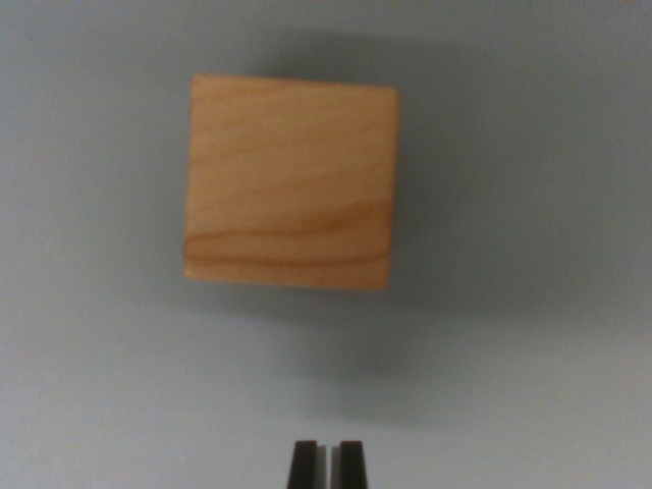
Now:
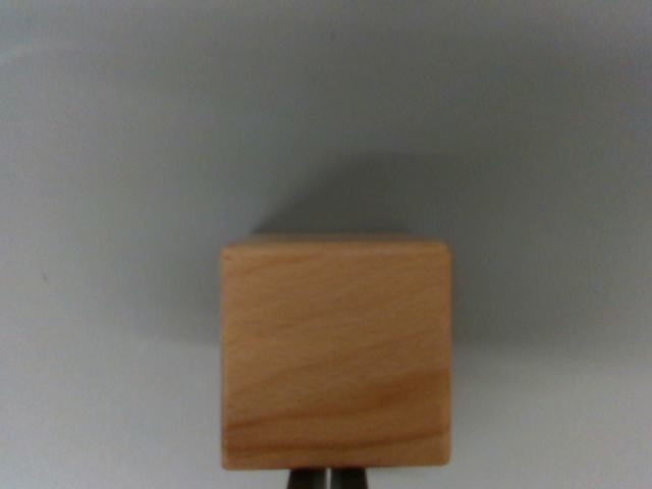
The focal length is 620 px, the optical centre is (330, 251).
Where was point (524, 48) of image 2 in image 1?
out of view
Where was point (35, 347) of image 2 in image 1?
[18, 106]
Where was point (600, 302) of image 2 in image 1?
[542, 64]
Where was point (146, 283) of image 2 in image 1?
[120, 45]
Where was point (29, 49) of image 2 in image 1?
out of view
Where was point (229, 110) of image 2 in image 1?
out of view
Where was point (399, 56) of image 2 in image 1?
out of view
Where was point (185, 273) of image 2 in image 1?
[157, 36]
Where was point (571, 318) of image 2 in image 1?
[515, 80]
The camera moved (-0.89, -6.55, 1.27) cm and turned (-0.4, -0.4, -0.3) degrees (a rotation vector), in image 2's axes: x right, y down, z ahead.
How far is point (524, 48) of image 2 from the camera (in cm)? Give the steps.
Match in image 1: out of view, so can't triangulate
Depth by eye ≈ 15.5 cm
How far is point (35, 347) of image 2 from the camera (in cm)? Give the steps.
Match in image 1: (18, 106)
Lens distortion: small
Without the rotation = (18, 106) rotated by (0.4, 0.4, 0.3) degrees = (24, 100)
Disparity in y = 100 − 347 = -247 px
Pixels from centre = 100 − 251 = -151 px
Depth = (focal length × move down − pixels from centre × move ahead) / disparity = (620 × (-6.55) − (-151) × 1.27) / (-247) = (-4061 − (-191.77)) / (-247) = -3869.23 / (-247) = 15.7 cm
